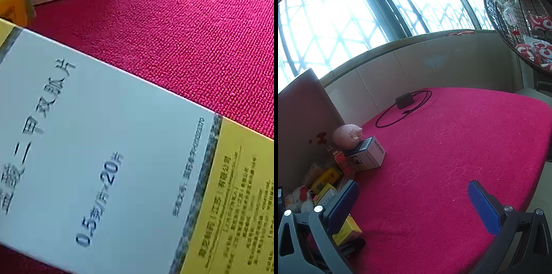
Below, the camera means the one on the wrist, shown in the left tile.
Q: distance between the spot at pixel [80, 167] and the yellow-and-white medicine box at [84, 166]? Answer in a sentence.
distance from the spot at pixel [80, 167] to the yellow-and-white medicine box at [84, 166] is roughly 0.1 centimeters
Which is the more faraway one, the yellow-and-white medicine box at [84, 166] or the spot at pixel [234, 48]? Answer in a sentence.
Between the spot at pixel [234, 48] and the yellow-and-white medicine box at [84, 166], the one that lies farther from the camera is the spot at pixel [234, 48].
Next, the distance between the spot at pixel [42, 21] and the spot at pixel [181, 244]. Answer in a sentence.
The distance separating the spot at pixel [42, 21] and the spot at pixel [181, 244] is roughly 15.3 centimeters.
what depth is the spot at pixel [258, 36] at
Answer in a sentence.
The distance from the camera to the spot at pixel [258, 36] is 17.3 centimeters.
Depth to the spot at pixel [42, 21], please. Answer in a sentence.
From where the picture was taken, the spot at pixel [42, 21] is about 17.8 centimeters away.
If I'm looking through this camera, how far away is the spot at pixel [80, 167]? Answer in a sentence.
In this image, the depth of the spot at pixel [80, 167] is roughly 8.0 centimeters.
